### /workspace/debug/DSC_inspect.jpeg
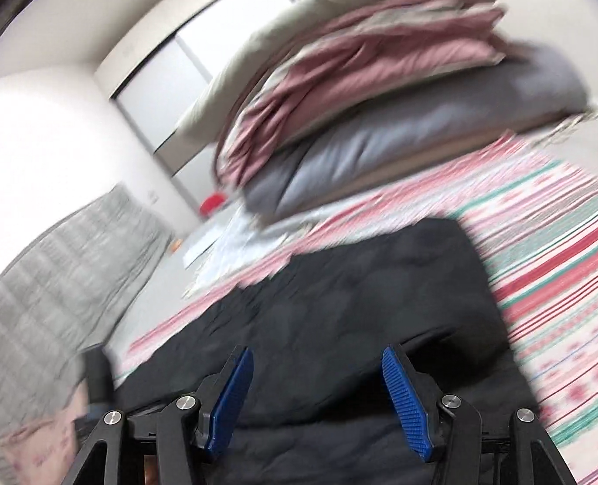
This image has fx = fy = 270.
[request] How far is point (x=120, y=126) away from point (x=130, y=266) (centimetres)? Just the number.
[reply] 121.9
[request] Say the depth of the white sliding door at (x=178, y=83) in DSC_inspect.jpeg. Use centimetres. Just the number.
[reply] 157.9
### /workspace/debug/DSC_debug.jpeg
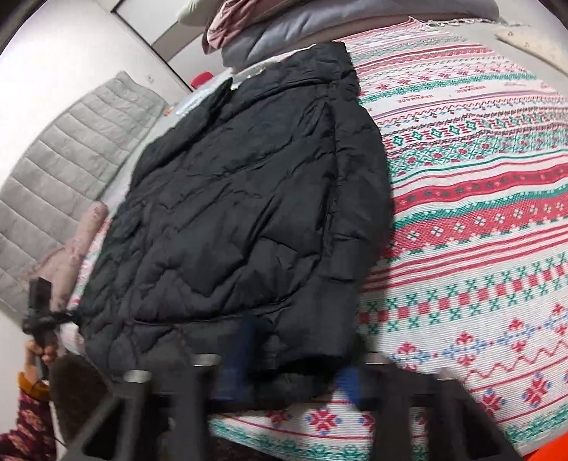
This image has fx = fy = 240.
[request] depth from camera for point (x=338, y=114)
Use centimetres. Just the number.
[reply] 19.4
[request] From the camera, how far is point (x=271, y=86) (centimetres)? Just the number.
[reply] 30.8
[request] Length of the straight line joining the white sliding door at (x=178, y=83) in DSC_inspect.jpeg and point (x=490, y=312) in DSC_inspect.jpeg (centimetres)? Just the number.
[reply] 214.5
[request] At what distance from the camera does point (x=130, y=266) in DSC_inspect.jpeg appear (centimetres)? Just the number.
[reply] 119.2
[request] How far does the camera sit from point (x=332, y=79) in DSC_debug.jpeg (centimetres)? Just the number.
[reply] 26.7
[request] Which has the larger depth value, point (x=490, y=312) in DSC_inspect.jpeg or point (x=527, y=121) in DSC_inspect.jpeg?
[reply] point (x=527, y=121) in DSC_inspect.jpeg
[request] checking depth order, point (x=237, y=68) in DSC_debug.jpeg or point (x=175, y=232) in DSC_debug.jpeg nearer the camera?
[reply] point (x=175, y=232) in DSC_debug.jpeg
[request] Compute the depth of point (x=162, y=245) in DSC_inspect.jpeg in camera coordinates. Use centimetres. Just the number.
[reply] 143.1
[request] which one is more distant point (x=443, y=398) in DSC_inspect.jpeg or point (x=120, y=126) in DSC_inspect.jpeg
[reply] point (x=120, y=126) in DSC_inspect.jpeg
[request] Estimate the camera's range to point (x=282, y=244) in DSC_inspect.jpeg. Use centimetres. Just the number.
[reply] 55.7
